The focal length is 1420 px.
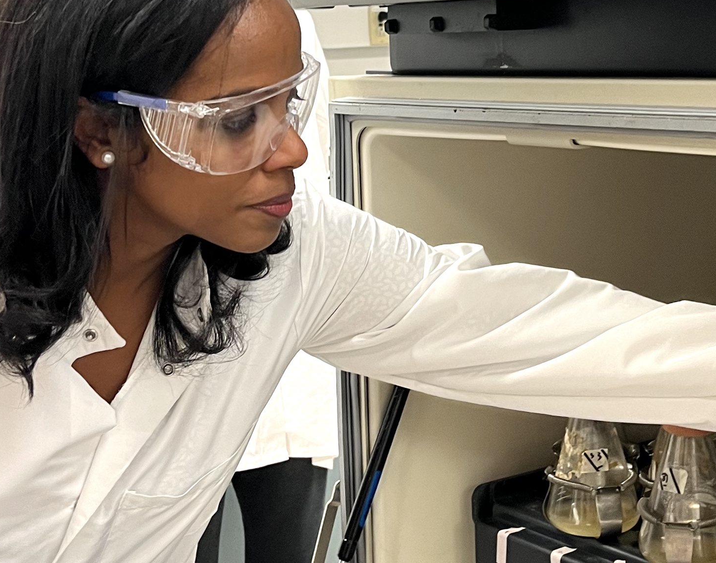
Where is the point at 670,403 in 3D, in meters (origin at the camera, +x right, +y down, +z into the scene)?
(0.26, 0.10, 1.17)

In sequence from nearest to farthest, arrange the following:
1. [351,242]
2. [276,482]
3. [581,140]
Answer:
[581,140]
[351,242]
[276,482]

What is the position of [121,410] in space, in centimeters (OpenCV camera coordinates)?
(-20, 11, 124)

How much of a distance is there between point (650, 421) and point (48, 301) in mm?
509

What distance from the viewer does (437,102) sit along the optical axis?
1241 millimetres

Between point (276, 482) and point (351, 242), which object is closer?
point (351, 242)

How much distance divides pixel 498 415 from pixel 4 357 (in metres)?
0.58

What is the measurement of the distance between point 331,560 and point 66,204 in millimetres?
2212

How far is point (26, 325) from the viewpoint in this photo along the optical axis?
1145 mm

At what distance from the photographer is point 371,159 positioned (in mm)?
1400

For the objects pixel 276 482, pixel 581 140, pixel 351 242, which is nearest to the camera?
pixel 581 140

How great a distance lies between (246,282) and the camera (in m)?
1.34

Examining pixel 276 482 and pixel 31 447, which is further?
pixel 276 482

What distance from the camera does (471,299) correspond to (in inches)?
51.1

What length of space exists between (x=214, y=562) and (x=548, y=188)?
5.23 ft

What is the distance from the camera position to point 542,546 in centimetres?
137

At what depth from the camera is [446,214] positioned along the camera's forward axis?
144cm

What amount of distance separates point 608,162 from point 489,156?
152 millimetres

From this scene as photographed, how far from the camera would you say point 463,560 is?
4.97 feet

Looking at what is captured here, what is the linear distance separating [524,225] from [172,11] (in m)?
0.51

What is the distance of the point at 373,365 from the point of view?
137cm

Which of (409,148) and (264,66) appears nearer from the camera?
(264,66)

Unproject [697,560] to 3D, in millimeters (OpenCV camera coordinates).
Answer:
(301, 247, 1230)
